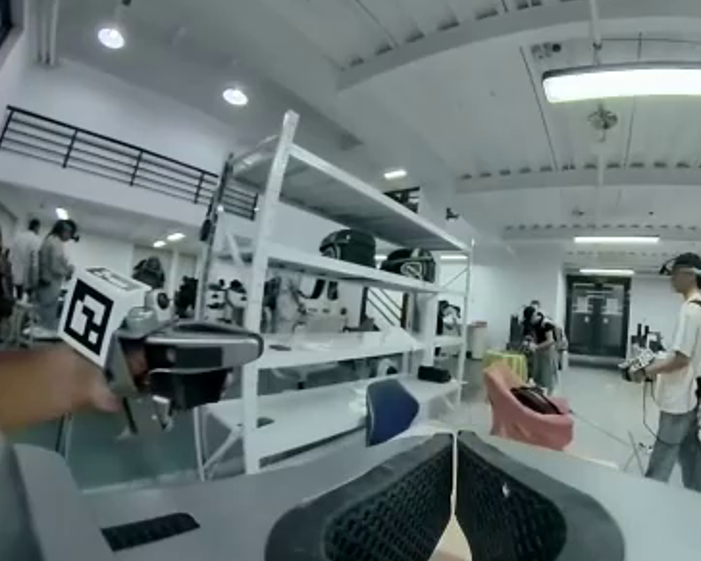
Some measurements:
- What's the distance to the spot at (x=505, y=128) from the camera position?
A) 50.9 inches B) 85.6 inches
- B
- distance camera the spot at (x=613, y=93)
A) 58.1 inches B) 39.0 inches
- B
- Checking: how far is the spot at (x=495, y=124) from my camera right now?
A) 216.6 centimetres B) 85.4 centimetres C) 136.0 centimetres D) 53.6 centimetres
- A
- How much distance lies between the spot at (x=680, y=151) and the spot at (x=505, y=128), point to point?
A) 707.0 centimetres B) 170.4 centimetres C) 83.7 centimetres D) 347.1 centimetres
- B
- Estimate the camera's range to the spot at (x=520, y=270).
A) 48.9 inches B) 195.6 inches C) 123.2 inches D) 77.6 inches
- B
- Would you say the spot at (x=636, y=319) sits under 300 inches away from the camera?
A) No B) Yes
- B
